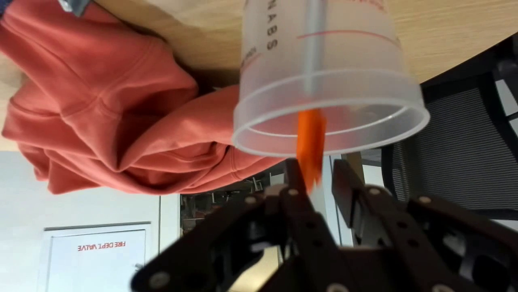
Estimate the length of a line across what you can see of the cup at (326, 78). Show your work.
Physical size ≈ 8.4 cm
Edges: (240, 78), (413, 78)
Size in pixels = 413 - 240 = 173 px
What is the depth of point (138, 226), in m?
2.522
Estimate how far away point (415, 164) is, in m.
1.131
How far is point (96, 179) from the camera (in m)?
0.391
